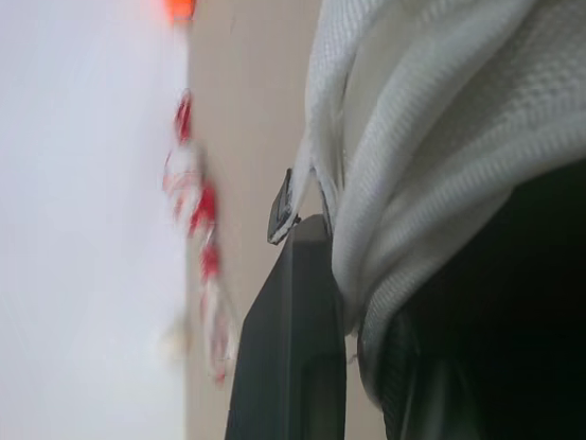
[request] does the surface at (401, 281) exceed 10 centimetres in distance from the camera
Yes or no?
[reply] no
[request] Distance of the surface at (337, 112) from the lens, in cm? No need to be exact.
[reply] 7 centimetres from the camera.
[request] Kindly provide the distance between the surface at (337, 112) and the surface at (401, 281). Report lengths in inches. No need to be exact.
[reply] Roughly 1 inch.
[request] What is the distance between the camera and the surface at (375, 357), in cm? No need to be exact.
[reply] Around 7 centimetres.
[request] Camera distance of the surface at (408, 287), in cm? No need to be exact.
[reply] Approximately 6 centimetres.
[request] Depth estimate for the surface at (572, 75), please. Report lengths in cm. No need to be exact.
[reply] I'd estimate 5 centimetres.
